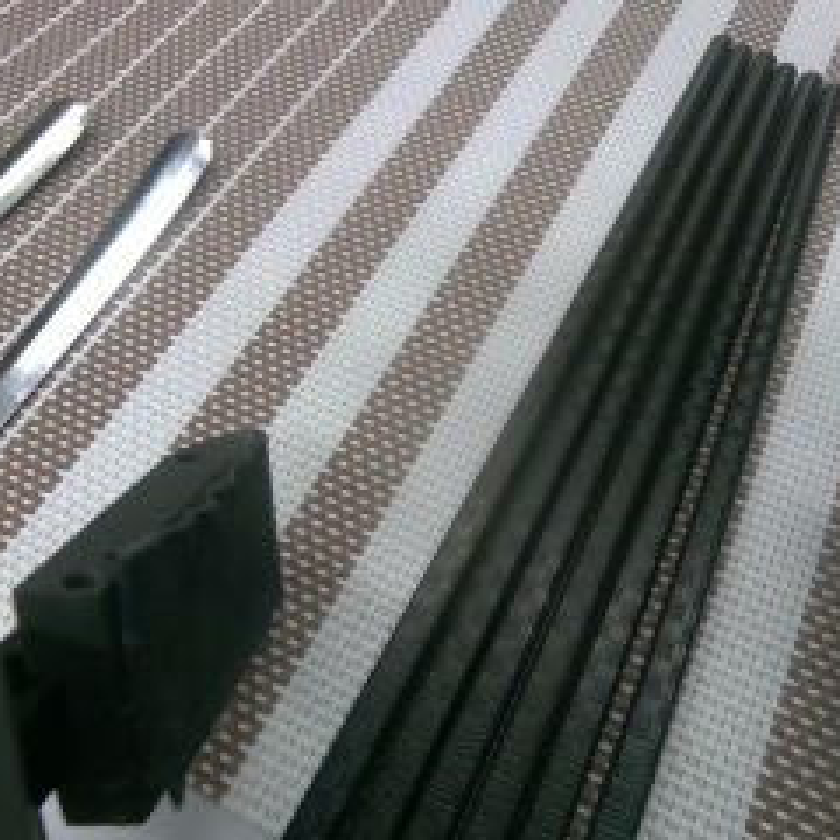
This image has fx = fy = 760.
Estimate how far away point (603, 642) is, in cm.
9.6
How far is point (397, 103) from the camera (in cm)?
14.9
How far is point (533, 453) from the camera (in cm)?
10.8
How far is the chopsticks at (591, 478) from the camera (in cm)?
10.5
